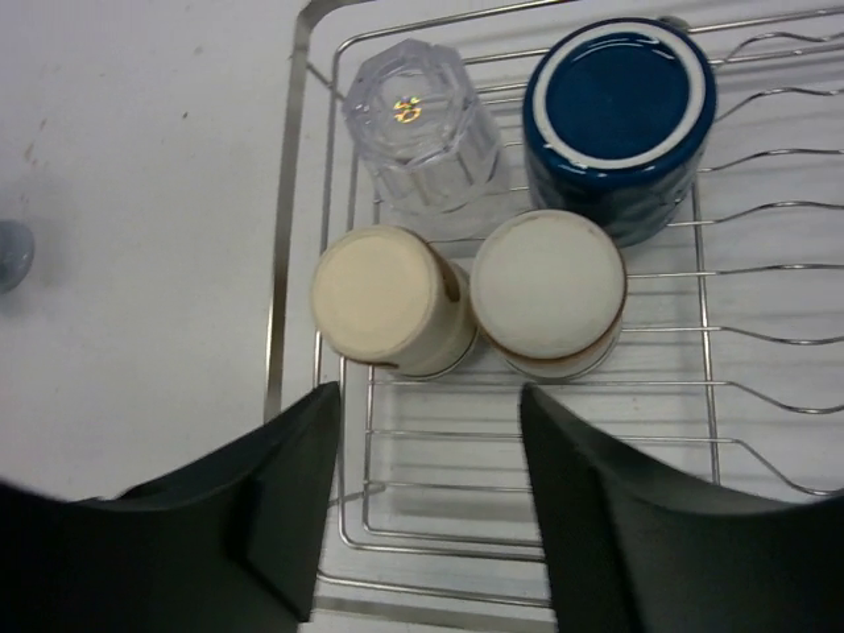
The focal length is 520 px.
Operator: Is more or less of the navy mug found on the photo's right half than on its left half?
Robot: More.
Operator: Would pushing the navy mug toward the gripper mean moving it rightward in the camera's view?
Robot: No.
